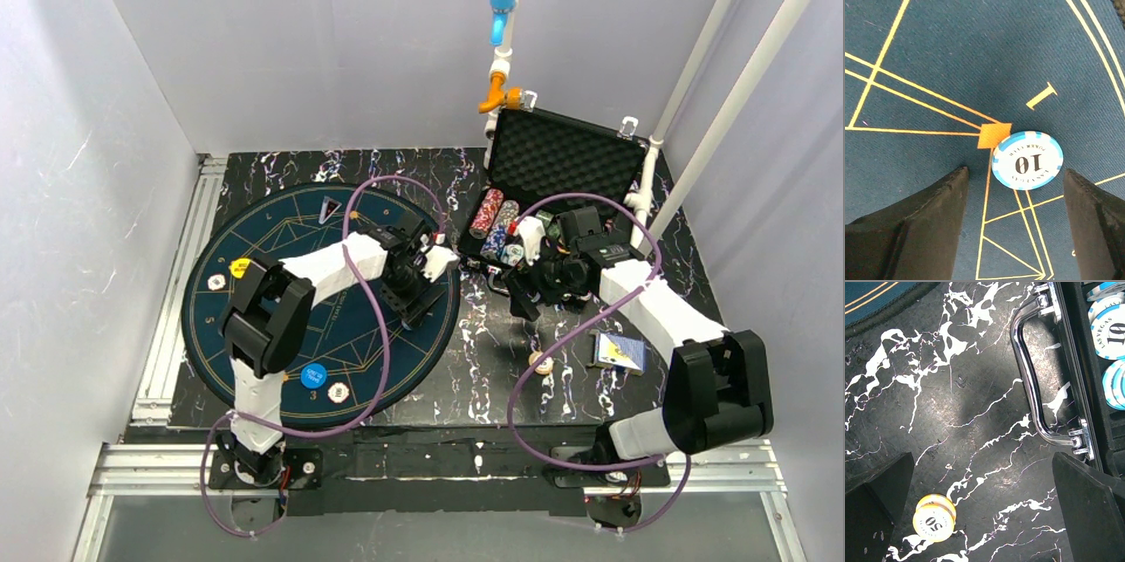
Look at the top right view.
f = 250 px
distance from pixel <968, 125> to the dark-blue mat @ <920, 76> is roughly 3.3 cm
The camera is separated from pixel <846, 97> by 12.3 cm.
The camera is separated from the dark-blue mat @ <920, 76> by 11.9 cm.
